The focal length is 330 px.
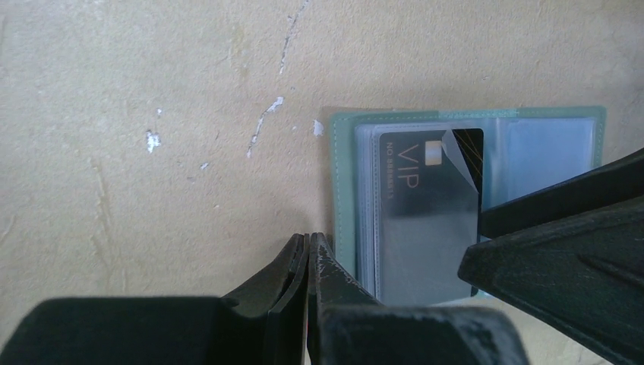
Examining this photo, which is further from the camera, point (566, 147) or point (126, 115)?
point (566, 147)

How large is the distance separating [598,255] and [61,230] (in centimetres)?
19.1

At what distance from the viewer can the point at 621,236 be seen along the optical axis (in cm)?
8.9

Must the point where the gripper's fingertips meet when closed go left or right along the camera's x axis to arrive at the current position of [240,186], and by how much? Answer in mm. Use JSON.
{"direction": "left", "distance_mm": 31}

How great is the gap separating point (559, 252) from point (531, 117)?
96mm

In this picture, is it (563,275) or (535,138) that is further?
(535,138)

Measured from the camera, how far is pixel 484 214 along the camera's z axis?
0.524 ft

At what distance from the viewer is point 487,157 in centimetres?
15.9

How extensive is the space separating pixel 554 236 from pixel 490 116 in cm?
8.3

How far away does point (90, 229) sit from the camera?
5.32 inches

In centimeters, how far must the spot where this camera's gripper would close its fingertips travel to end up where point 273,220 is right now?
2.0

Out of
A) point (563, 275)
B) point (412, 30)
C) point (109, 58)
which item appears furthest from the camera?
point (412, 30)

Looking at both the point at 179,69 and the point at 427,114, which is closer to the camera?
the point at 179,69

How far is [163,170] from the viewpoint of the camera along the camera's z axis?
0.138 metres

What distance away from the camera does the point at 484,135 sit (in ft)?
0.513

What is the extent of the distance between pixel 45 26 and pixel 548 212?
0.720 ft

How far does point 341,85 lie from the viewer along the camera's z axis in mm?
151

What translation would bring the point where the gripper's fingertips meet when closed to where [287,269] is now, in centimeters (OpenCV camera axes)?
(-0.4, 0.0, -5.3)

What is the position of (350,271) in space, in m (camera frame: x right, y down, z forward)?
(0.011, 0.041, 0.154)

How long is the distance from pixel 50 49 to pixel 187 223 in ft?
0.276

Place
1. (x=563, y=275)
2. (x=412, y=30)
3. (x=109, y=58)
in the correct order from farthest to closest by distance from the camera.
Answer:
(x=412, y=30) > (x=109, y=58) > (x=563, y=275)

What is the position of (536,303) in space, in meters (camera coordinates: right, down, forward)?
(0.066, 0.037, 0.102)

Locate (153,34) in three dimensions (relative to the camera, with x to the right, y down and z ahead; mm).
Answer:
(-70, -61, 130)

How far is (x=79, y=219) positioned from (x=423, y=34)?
0.174 meters

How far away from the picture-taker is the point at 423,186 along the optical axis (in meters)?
0.149

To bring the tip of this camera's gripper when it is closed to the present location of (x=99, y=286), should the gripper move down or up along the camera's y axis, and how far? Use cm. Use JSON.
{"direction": "down", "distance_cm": 1.8}

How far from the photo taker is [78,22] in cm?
12.4
